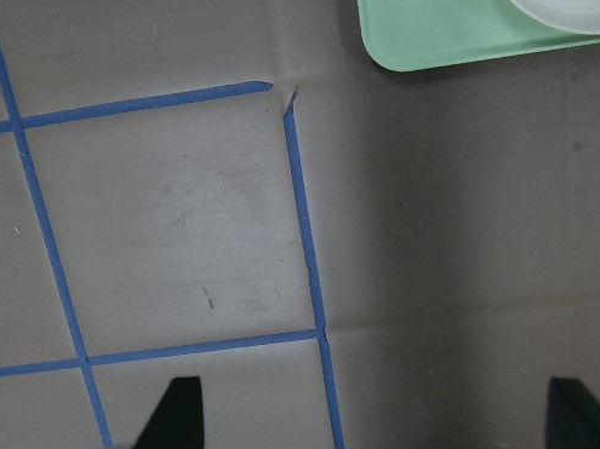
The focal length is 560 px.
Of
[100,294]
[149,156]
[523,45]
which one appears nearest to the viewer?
[523,45]

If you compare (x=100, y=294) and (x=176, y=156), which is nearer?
(x=176, y=156)

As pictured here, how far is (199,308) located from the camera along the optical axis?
0.544 meters

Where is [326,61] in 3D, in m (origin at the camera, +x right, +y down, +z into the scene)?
(0.023, -0.140, 0.475)

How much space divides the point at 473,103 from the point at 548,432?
379 millimetres

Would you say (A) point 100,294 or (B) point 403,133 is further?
(A) point 100,294

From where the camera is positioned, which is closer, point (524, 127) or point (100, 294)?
point (524, 127)

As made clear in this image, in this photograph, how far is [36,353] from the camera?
56.6cm

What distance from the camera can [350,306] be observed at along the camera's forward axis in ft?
1.757

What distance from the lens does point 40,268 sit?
1.772 feet

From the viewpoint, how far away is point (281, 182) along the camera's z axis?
50.6 centimetres

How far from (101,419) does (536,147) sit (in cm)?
50.0

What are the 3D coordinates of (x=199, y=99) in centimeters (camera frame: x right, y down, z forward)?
(-8.8, -10.9, 48.9)

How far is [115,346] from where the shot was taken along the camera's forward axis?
56.0 centimetres

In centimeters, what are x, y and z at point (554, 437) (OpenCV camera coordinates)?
(6.4, 5.4, 14.1)

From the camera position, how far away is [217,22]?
47.0 cm

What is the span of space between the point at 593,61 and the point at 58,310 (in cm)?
53.8

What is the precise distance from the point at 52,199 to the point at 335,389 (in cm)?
32.4

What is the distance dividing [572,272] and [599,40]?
20.8cm

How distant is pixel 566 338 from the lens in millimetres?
534

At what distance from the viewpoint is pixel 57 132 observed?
1.650ft

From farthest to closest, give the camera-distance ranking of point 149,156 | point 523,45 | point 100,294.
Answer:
1. point 100,294
2. point 149,156
3. point 523,45

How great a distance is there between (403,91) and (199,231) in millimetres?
223
